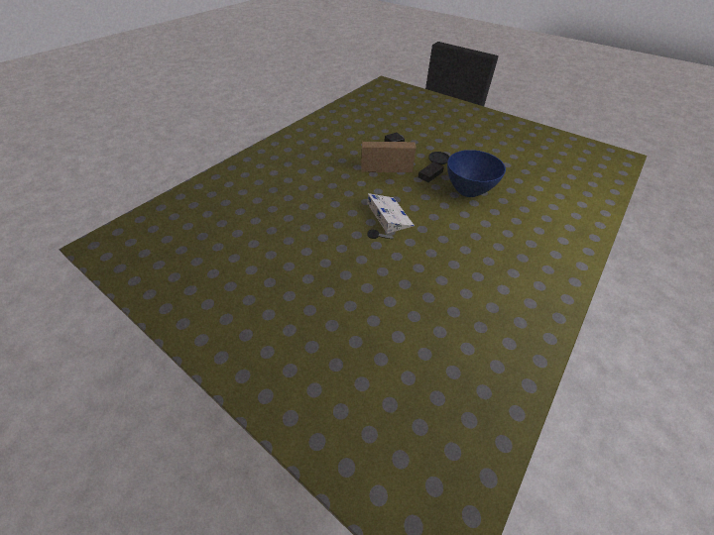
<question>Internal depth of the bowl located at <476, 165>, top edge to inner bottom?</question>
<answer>6.5 cm</answer>
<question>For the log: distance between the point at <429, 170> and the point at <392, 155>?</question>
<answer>10.4 cm</answer>
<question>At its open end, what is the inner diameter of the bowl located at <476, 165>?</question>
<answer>12.6 cm</answer>
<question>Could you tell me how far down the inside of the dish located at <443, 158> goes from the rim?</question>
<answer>0.7 cm</answer>
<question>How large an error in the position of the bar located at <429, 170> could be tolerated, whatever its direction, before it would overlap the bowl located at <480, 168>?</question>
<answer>4.0 cm</answer>
